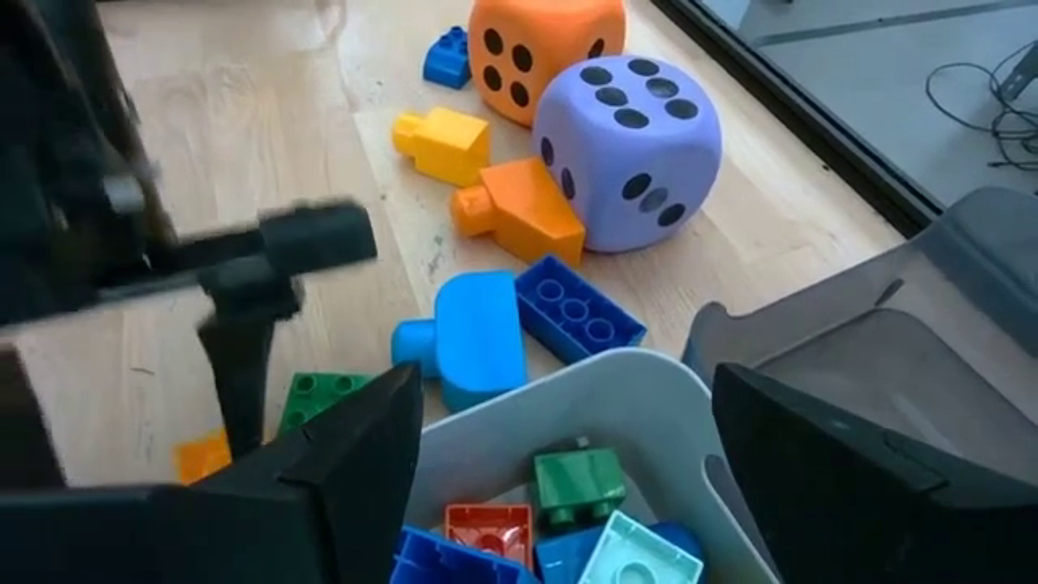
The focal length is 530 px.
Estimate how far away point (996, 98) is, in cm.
203.2
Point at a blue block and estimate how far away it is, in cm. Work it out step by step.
Location: (571, 317)
Opposite edges: (548, 347), (596, 288)
Span in pixels = sqrt((596 - 548)^2 + (347 - 288)^2) = 76 px
Actual span ≈ 3.7 cm
Depth = focal length * actual span / span in pixels = 530 * 3.7 / 76 = 25.8 cm
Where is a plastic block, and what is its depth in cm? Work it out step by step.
Location: (513, 208)
Opposite edges: (477, 186), (584, 233)
Span in pixels = sqrt((584 - 477)^2 + (233 - 186)^2) = 117 px
Actual span ≈ 6.4 cm
Depth = focal length * actual span / span in pixels = 530 * 6.4 / 117 = 29.0 cm
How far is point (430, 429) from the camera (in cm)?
14.8
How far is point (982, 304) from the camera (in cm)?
25.9
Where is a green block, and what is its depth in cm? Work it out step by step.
Location: (581, 492)
Opposite edges: (537, 493), (623, 484)
Span in pixels = sqrt((623 - 537)^2 + (493 - 484)^2) = 86 px
Actual span ≈ 3.2 cm
Depth = focal length * actual span / span in pixels = 530 * 3.2 / 86 = 19.7 cm
